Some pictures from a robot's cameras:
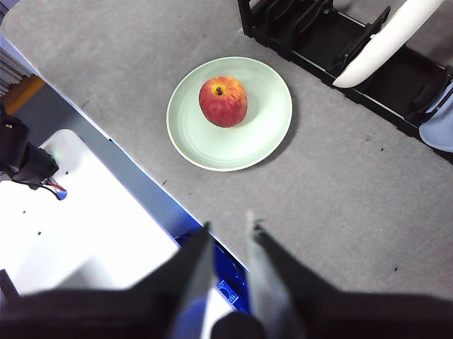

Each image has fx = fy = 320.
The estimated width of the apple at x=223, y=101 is 7 centimeters.
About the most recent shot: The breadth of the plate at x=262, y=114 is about 20 centimeters.
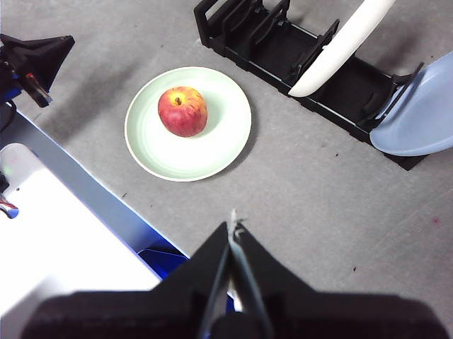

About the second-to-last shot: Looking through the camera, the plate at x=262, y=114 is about 50 centimeters away.
